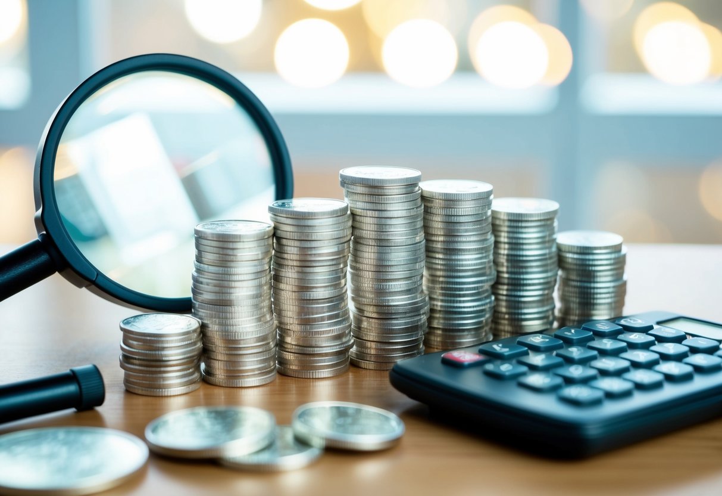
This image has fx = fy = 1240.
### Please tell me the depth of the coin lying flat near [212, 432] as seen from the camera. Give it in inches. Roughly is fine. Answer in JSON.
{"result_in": 11}

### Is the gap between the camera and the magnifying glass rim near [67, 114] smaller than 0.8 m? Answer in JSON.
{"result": true}

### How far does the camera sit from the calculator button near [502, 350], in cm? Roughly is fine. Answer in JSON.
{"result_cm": 30}

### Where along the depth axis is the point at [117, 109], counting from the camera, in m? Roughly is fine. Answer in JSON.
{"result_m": 0.35}

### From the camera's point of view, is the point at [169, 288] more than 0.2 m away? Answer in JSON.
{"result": true}

